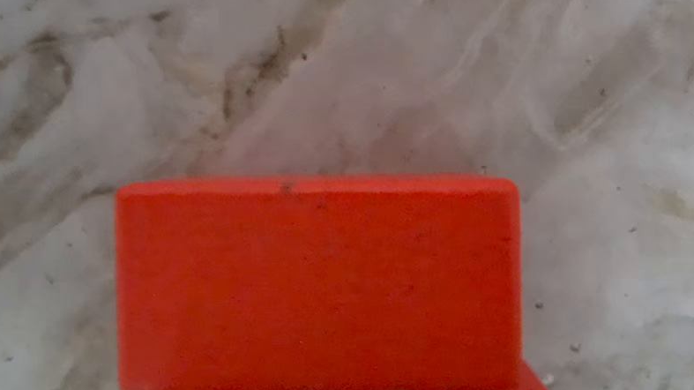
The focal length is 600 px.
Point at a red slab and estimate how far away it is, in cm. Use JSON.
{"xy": [293, 287], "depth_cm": 8.7}
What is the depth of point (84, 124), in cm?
11.6
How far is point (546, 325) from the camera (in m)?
0.117
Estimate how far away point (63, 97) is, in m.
0.116
